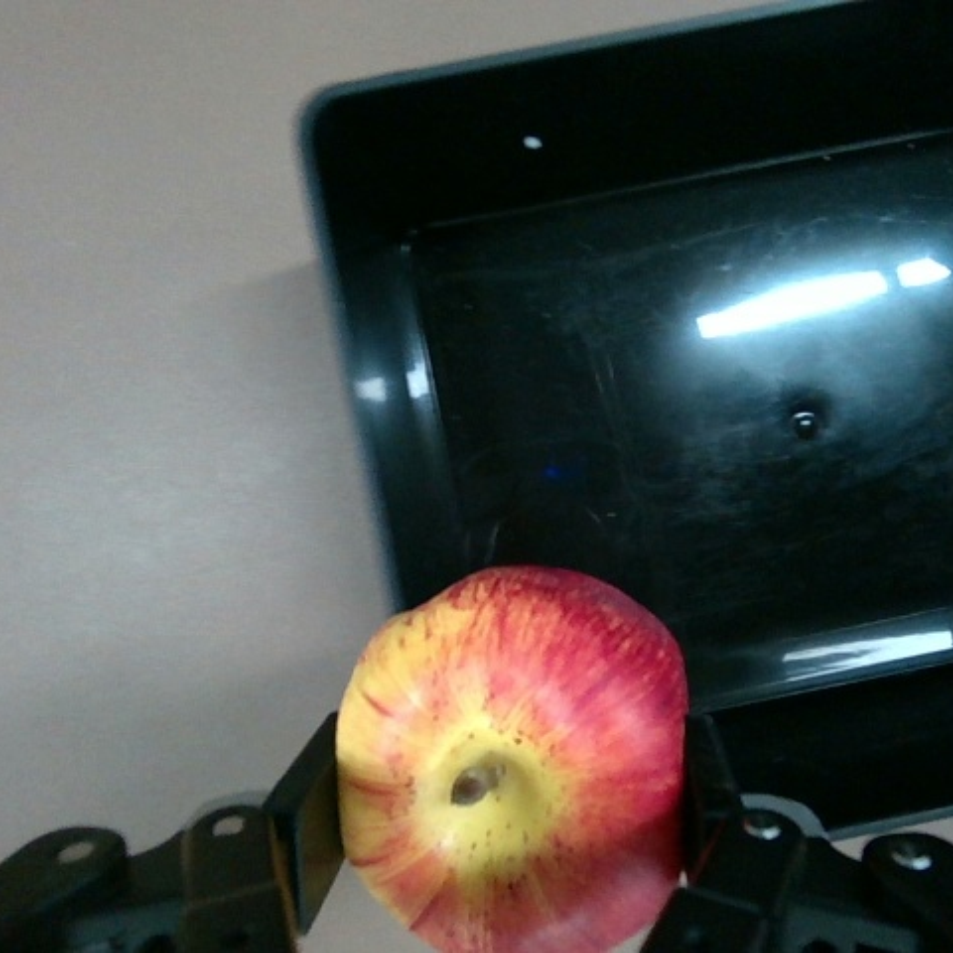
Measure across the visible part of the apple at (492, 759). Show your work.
True size: about 5.8 cm
Endpoints: (338, 759), (681, 759)
Apparent size = 681 - 338 = 343 px
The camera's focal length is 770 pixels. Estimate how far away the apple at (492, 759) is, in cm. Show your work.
Distance from the camera = focal length * true size / apparent size = 770 * 5.8 / 343 = 13.0 cm
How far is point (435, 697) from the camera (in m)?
0.12
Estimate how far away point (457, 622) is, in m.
0.13
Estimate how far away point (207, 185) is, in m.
0.32
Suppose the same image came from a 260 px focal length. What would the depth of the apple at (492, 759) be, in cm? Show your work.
Distance from the camera = focal length * true size / apparent size = 260 * 5.8 / 343 = 4.4 cm
